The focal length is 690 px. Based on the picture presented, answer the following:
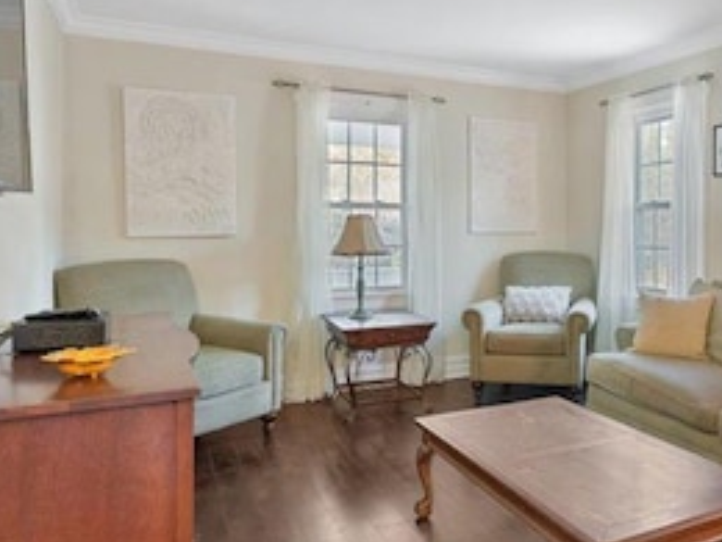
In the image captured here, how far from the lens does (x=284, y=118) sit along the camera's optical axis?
16.4 feet

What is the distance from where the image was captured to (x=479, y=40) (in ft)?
14.6

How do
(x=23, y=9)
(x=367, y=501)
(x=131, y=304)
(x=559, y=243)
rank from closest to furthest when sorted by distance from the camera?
(x=23, y=9) → (x=367, y=501) → (x=131, y=304) → (x=559, y=243)

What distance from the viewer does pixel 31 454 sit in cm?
167

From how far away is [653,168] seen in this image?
4597 millimetres

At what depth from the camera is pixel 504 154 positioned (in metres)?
5.40

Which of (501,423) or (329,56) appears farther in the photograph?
(329,56)

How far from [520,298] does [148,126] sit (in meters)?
2.65

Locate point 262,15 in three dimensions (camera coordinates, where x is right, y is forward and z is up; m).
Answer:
(-0.51, 4.28, 1.52)

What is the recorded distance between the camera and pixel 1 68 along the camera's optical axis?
86.6 inches

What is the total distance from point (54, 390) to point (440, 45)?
3.60 metres

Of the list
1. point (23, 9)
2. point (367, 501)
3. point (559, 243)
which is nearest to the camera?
point (23, 9)

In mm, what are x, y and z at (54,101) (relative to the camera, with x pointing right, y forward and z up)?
(-1513, 4173, 922)

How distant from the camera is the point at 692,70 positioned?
4.08 m

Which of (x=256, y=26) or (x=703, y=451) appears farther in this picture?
(x=256, y=26)

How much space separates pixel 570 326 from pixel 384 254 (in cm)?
140

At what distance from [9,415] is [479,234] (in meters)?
4.17

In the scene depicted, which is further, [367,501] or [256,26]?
[256,26]

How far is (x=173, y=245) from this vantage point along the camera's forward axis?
4.86 meters

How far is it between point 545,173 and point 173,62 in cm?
281

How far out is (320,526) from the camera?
3069 millimetres

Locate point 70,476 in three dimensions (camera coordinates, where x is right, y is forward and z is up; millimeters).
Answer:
(-552, 1690, -412)

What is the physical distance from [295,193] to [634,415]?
272 cm
